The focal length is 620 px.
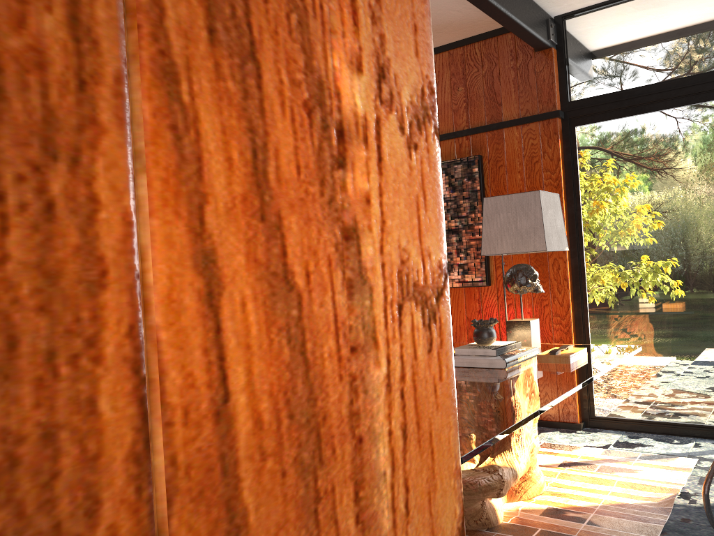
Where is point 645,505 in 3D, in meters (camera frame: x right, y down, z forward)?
(1.21, 0.99, 2.59)

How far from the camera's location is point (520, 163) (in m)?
3.98

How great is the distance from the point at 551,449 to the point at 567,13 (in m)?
2.62

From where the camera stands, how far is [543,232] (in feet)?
9.01

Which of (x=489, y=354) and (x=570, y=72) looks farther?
(x=570, y=72)

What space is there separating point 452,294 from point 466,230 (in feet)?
1.50

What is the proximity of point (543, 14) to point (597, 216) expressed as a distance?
1.26 metres

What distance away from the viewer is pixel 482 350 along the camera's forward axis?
2547 millimetres

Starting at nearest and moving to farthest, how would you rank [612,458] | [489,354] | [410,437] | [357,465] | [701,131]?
[357,465]
[410,437]
[489,354]
[612,458]
[701,131]

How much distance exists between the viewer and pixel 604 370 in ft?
7.47

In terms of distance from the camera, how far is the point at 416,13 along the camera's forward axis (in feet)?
0.84

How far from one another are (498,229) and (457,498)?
2701mm

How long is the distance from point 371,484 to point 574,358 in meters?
2.47

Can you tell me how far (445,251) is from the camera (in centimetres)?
26

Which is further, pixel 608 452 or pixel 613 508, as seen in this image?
pixel 608 452

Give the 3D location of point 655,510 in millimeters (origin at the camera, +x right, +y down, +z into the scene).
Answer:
(1222, 991, 2529)

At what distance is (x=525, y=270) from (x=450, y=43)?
2.04 meters

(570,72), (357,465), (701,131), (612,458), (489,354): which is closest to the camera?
(357,465)

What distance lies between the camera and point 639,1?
3.61m

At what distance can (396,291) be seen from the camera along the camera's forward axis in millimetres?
230

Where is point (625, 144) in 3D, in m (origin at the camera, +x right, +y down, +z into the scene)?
(1.60, -0.73, 3.68)

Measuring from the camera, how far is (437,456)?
9.8 inches

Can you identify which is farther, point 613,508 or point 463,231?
point 463,231
